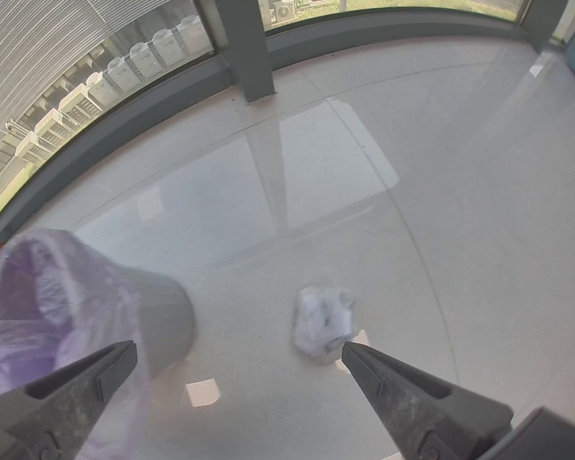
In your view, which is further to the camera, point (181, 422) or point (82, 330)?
point (181, 422)

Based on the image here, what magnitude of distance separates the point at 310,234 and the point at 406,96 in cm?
38.5

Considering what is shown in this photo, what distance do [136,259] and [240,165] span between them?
0.893 feet

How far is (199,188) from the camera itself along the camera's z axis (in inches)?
15.25

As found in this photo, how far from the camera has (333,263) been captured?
0.347 m

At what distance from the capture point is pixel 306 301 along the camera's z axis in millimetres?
308

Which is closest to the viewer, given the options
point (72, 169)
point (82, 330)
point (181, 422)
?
point (82, 330)

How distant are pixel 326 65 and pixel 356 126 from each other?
0.192m

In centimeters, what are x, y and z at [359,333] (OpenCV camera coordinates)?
(11.6, 15.7, 32.1)

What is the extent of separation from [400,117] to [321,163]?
0.675ft

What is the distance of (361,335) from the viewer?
0.320 m

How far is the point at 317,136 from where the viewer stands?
40.4cm

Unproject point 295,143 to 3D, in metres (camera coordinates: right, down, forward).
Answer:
(0.019, -0.162, 0.402)

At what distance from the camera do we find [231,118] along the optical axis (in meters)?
0.425

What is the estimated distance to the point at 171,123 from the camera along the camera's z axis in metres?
0.432

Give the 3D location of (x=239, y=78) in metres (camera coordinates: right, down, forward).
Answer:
(-0.082, -0.297, 0.373)

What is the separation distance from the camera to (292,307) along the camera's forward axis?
33.2 cm

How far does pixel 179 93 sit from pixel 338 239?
1.463ft

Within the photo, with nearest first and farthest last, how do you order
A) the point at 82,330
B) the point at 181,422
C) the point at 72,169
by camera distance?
the point at 82,330 < the point at 181,422 < the point at 72,169

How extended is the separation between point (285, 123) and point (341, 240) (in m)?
0.247

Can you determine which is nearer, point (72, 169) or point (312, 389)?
point (312, 389)

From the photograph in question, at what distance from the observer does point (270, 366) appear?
0.309 metres

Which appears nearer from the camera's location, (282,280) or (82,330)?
(82,330)
